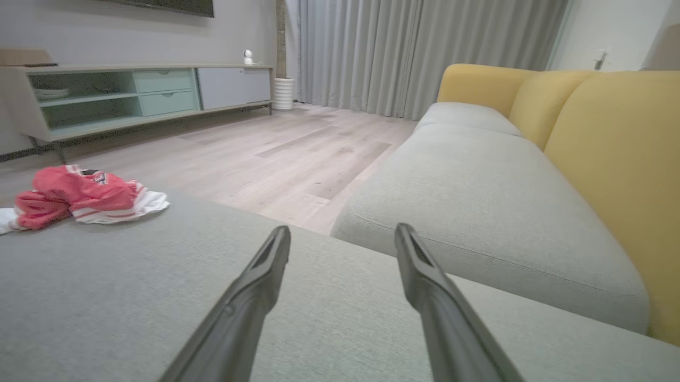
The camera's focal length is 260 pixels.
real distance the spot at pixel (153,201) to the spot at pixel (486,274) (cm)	55.3
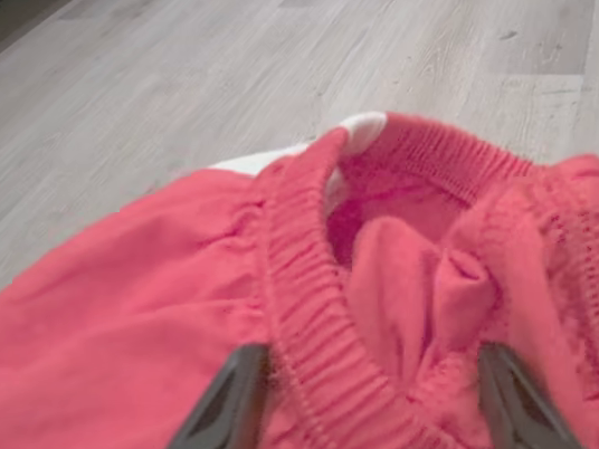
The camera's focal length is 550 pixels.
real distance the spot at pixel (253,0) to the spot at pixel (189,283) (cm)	151.3
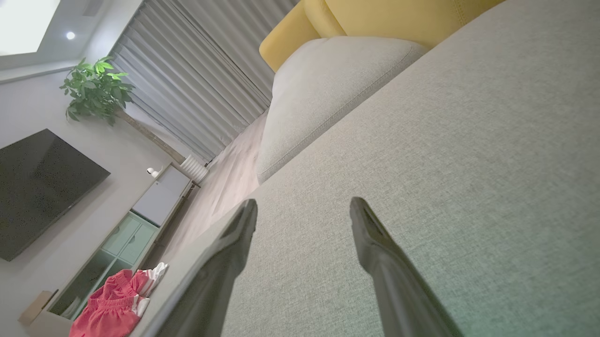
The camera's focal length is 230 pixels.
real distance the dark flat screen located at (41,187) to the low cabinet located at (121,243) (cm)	86.2
